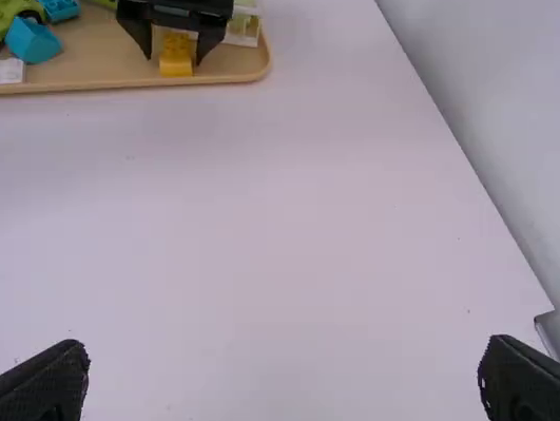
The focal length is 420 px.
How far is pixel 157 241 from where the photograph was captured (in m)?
0.343

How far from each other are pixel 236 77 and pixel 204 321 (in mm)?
256

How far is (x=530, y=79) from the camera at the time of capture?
393mm

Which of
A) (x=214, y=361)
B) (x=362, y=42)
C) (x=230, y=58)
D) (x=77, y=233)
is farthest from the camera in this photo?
(x=362, y=42)

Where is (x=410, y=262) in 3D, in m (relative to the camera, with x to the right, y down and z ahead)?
(0.119, 0.047, 0.373)

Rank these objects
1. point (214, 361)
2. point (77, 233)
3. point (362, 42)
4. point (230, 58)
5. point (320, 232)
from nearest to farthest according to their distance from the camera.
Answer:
point (214, 361) → point (77, 233) → point (320, 232) → point (230, 58) → point (362, 42)

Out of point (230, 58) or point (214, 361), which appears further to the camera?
point (230, 58)

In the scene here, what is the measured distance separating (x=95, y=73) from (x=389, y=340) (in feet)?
1.234

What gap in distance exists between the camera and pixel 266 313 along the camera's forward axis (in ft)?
1.076

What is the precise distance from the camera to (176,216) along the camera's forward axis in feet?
1.171

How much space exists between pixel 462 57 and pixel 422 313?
302mm

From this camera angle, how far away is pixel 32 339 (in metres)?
0.291

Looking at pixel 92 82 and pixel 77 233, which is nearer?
pixel 77 233

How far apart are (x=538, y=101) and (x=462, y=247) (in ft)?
0.516

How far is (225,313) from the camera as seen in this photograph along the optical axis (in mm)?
323

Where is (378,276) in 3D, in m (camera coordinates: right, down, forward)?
(0.086, 0.058, 0.360)

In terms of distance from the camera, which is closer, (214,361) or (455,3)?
(214,361)

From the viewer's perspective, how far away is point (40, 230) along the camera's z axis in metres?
0.331

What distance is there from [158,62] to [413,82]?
297 mm

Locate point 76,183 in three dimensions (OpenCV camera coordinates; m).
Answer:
(-0.175, -0.024, 0.357)

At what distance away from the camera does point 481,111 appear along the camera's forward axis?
45.6cm

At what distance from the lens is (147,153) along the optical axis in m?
0.384

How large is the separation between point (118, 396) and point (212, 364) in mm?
66
